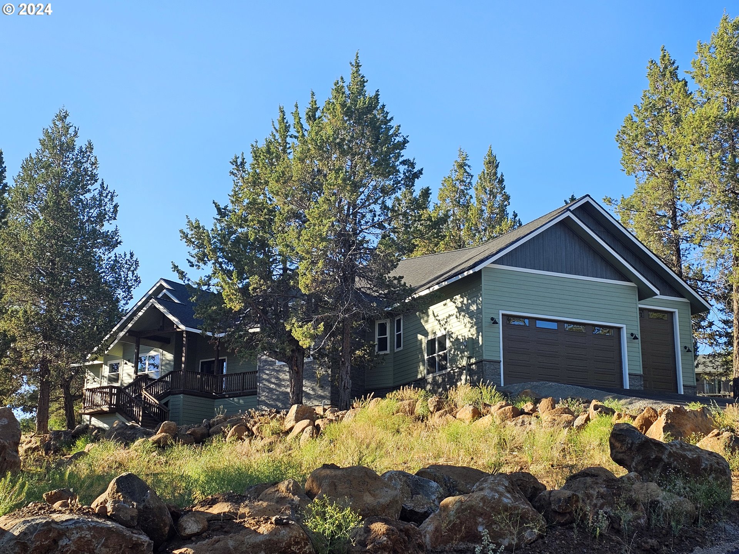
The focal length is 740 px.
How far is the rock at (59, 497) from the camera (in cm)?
689.5
